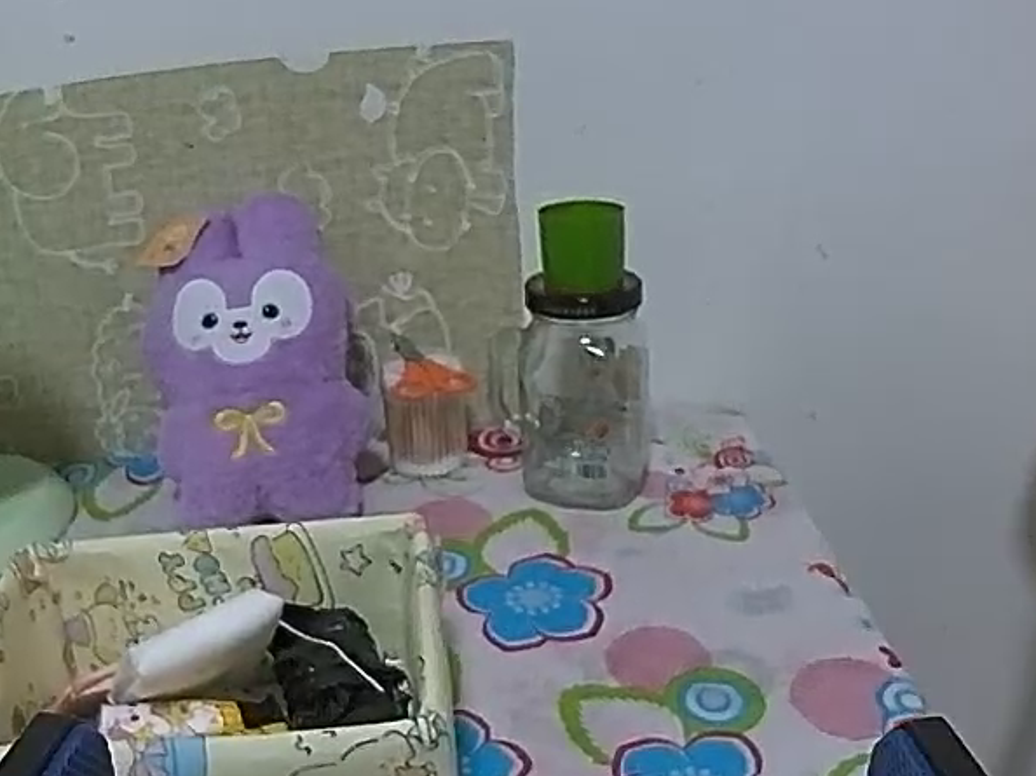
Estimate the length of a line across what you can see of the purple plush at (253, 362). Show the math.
Actual size ≈ 12.7 cm
Opposite edges: (154, 378), (345, 348)
Size in pixels = √((345 − 154)² + (378 − 348)²) = 193 px
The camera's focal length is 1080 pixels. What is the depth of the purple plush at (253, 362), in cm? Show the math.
Depth = focal length × actual size / size in pixels = 1080 × 12.7 / 193 = 71.1 cm
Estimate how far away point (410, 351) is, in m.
0.77
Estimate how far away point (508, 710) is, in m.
0.51
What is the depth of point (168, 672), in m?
0.40
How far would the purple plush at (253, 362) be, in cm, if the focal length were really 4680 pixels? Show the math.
Depth = focal length × actual size / size in pixels = 4680 × 12.7 / 193 = 308.0 cm
